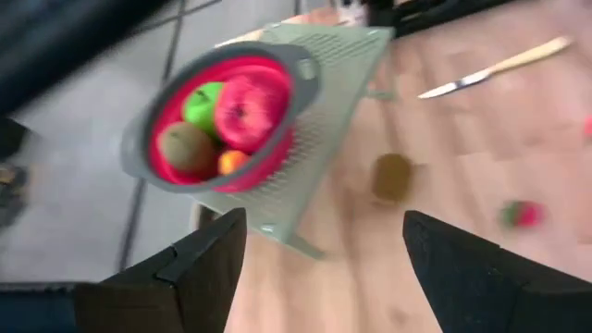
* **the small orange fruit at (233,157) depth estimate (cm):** 30
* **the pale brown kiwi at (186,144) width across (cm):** 6
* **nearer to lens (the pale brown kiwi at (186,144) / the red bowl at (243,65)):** pale brown kiwi
